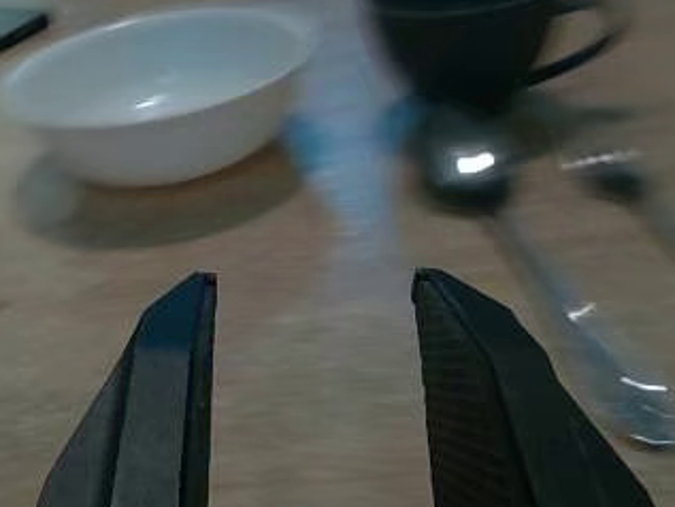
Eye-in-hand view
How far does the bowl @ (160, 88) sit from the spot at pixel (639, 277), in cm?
Approx. 25.7 cm.
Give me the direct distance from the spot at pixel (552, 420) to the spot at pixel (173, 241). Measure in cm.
Approx. 29.4 cm.
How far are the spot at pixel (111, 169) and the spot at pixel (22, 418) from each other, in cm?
Approx. 14.0 cm.
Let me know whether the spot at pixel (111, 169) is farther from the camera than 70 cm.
No.
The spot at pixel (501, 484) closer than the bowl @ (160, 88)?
Yes.
